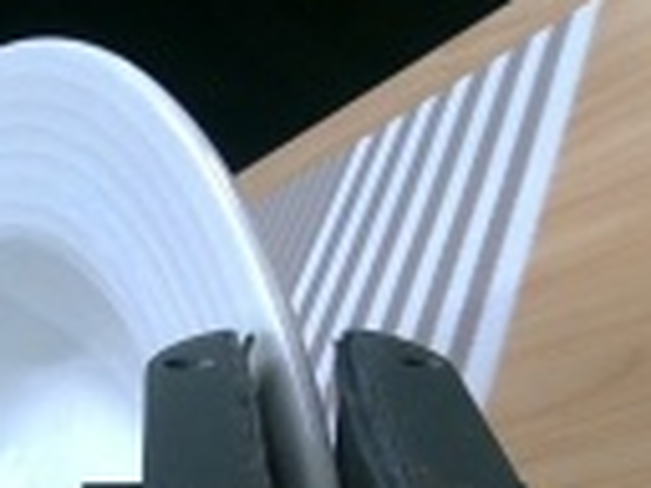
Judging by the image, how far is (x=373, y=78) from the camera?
1586 mm

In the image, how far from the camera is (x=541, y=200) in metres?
0.407

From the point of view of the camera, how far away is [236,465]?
80mm

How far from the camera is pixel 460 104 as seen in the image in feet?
1.697

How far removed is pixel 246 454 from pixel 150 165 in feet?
0.199

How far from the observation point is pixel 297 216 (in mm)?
582

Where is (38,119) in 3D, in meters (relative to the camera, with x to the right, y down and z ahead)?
(-0.045, -0.019, 0.170)

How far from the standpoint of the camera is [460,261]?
0.421 metres

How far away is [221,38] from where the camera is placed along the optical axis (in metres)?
1.543

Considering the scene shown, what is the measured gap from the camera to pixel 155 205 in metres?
0.134

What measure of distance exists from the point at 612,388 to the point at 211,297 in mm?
215

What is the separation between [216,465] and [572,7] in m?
0.440

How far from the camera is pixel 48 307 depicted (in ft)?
0.612

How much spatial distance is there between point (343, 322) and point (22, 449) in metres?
0.270

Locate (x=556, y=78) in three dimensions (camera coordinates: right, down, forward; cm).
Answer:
(8.9, -6.4, 45.7)

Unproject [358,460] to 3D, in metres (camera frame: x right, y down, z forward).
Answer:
(0.002, 0.017, 0.088)

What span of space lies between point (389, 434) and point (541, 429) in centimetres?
24.5
